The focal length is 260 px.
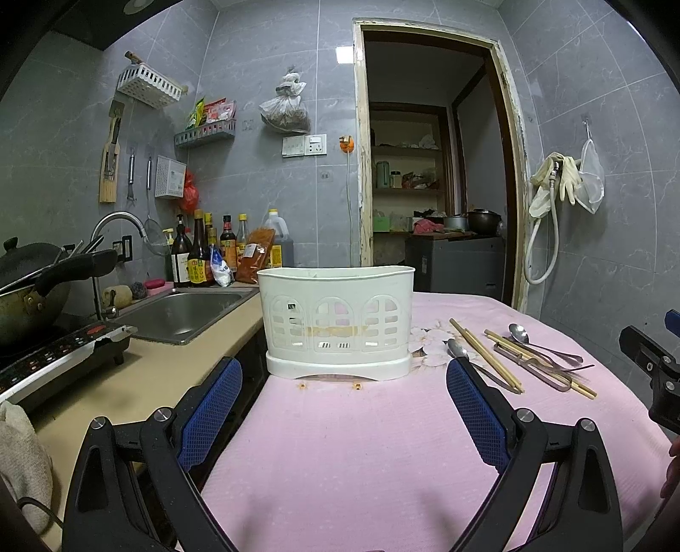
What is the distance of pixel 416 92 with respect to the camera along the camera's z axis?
179.6 cm

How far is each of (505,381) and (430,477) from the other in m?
0.183

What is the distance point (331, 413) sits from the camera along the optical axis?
237 millimetres

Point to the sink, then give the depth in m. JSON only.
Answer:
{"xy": [183, 306], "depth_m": 0.698}

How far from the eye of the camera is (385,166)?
2.103 metres

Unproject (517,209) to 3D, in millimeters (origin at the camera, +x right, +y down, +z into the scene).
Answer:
(788, -349, 945)

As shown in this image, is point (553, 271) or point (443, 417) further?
point (553, 271)

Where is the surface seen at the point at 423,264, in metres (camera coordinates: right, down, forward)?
(0.464, -0.125, 1.431)

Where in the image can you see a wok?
[30, 285]

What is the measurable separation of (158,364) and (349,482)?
1.023 feet

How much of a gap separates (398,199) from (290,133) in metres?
1.505

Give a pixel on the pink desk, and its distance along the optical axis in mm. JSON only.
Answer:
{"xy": [361, 467], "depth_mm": 166}

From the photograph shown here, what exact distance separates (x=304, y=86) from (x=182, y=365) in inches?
39.47

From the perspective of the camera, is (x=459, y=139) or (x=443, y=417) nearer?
(x=443, y=417)

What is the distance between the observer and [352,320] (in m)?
0.282

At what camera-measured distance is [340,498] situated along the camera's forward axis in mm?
136

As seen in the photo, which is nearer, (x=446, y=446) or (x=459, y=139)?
(x=446, y=446)

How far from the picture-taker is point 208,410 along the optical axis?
75mm

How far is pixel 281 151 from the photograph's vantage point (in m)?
0.900

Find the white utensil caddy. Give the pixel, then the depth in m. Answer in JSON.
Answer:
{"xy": [339, 321], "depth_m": 0.283}

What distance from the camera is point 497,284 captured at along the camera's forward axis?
1.359 metres
